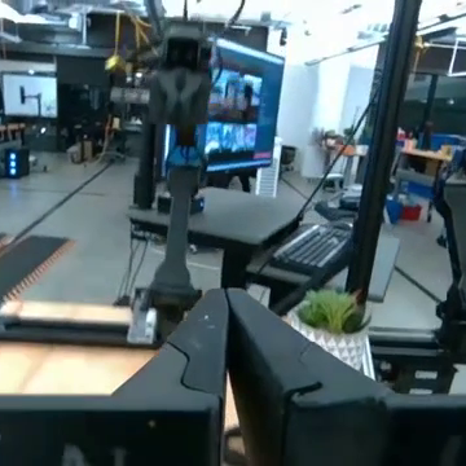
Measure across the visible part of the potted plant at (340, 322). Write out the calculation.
Actual span ≈ 12.3 cm
Opposite edges: (306, 299), (366, 339)
Span in the image = √((366 - 306)² + (339 - 299)²) = 72 px
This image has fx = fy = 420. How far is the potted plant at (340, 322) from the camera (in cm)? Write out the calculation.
Depth = focal length · actual span / span in the image = 420 · 12.3 / 72 = 71.8 cm
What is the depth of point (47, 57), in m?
5.931
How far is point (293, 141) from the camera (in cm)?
585.7
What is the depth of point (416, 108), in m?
5.884
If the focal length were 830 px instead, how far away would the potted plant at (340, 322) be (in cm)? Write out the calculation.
Depth = focal length · actual span / span in the image = 830 · 12.3 / 72 = 141.8 cm
